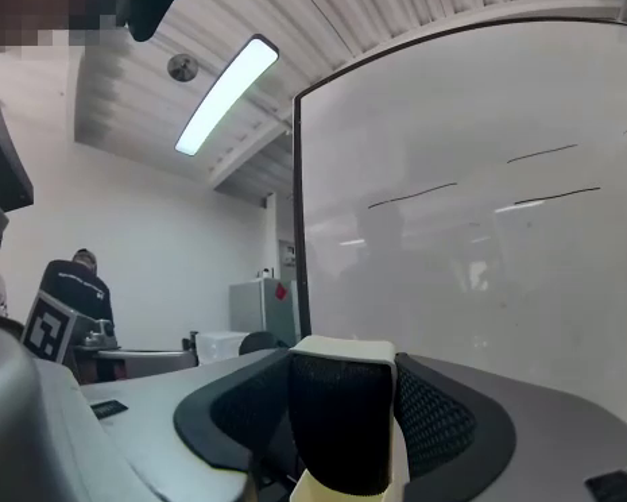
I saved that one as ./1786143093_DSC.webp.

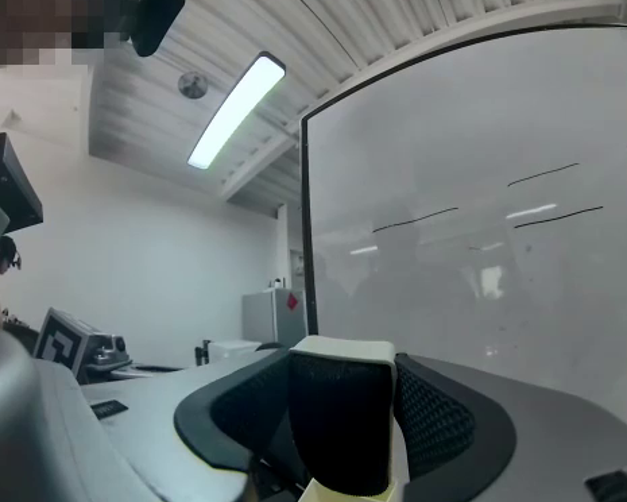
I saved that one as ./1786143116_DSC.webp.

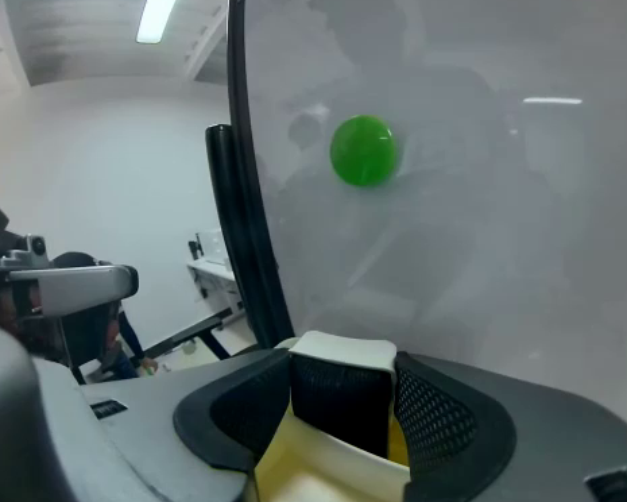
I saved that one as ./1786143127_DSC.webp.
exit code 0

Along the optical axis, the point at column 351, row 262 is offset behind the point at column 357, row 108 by 2.7cm.
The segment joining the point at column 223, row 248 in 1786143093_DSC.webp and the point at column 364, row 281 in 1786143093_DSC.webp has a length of 274.2cm.
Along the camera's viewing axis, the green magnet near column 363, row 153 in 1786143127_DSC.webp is 7.6cm out.
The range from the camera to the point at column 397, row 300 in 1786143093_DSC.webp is 24.9cm.
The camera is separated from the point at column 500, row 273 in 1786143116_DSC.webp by 18.6cm.
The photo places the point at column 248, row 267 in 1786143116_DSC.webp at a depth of 287.7cm.
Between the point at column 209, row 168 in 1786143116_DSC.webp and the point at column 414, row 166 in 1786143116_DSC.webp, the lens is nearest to the point at column 414, row 166 in 1786143116_DSC.webp.
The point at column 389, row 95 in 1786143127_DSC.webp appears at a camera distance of 7.0cm.
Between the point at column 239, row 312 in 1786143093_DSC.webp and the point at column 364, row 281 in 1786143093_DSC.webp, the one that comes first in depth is the point at column 364, row 281 in 1786143093_DSC.webp.
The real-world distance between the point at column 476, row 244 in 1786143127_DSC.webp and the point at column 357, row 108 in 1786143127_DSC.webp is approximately 8.0cm.
